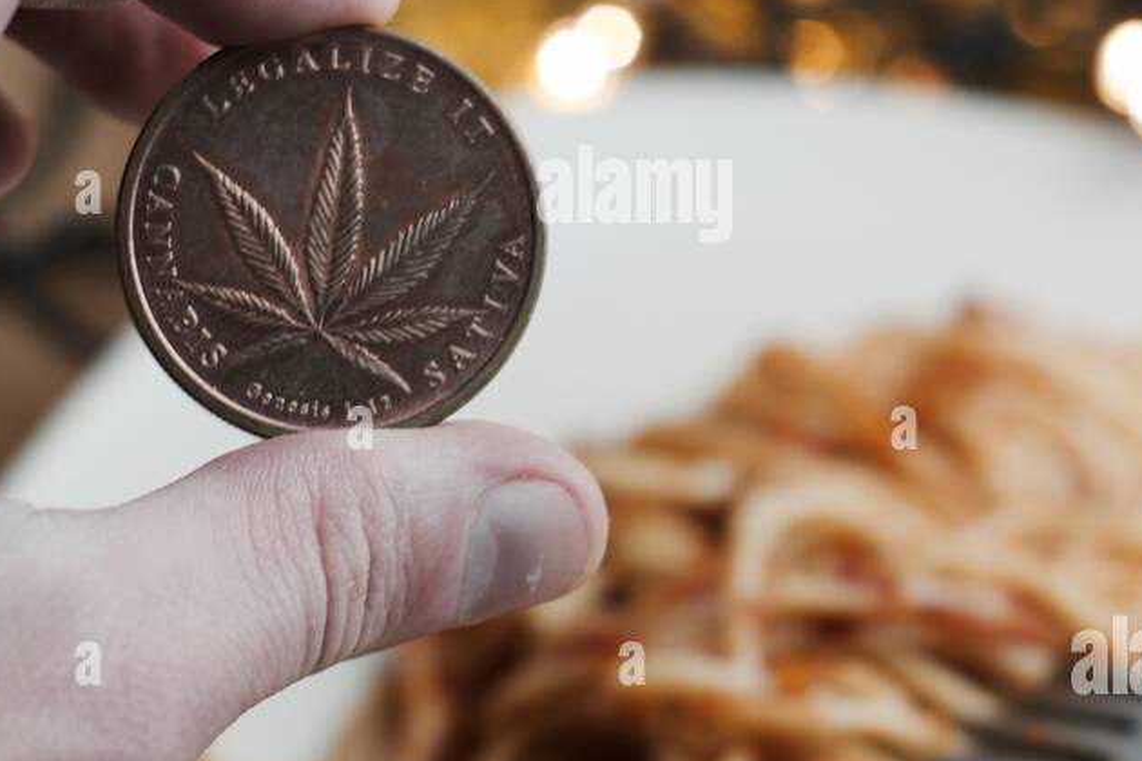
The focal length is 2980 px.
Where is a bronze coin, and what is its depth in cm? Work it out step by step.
Location: (330, 231)
Opposite edges: (118, 227), (542, 241)
Span in pixels = √((542 - 118)² + (241 - 227)²) = 424 px
Physical span ≈ 4.4 cm
Distance = focal length × physical span / span in pixels = 2980 × 4.4 / 424 = 30.9 cm
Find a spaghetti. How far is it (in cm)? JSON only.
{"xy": [919, 627], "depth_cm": 39.5}
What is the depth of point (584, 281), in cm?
44.2
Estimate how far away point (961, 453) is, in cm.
42.2
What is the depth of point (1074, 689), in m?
0.383
